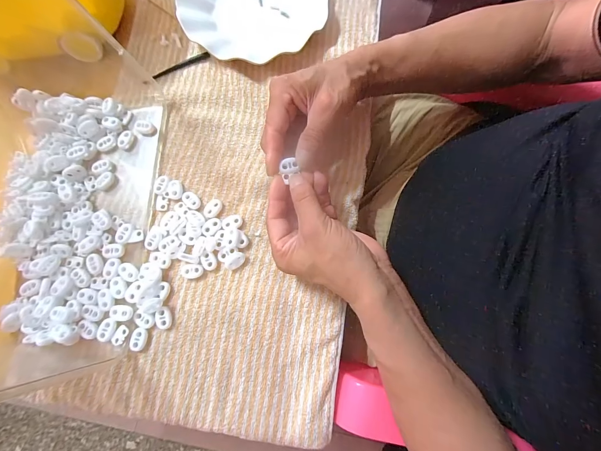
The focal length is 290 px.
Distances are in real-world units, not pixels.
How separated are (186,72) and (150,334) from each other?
1.020 feet

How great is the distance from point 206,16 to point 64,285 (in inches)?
14.10

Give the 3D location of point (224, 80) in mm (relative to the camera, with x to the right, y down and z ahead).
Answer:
(-95, -180, 354)

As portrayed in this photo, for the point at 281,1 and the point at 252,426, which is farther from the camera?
the point at 281,1

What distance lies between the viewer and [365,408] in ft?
0.98

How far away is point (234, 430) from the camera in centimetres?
27.6

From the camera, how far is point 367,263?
0.760ft

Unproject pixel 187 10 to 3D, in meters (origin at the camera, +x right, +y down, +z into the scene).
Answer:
(-0.140, -0.268, 0.356)

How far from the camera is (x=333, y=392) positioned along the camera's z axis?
284 millimetres

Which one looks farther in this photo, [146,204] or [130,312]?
[146,204]

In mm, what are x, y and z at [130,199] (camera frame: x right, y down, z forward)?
(-192, -30, 321)

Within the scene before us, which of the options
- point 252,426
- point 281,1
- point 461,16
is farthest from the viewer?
point 281,1

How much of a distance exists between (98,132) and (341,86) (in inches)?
11.01

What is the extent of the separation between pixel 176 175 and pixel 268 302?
0.585ft

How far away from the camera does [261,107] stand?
0.34m

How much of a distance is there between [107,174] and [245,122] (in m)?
0.17

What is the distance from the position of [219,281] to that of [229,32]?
315 mm

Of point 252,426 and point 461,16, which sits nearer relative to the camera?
point 252,426

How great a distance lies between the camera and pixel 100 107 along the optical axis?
0.33 meters

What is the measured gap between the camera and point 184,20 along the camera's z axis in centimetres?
34.5

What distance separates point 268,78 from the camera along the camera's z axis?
1.170ft

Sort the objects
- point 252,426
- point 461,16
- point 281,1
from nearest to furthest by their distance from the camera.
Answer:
1. point 252,426
2. point 461,16
3. point 281,1

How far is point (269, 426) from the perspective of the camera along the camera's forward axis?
27.7 cm
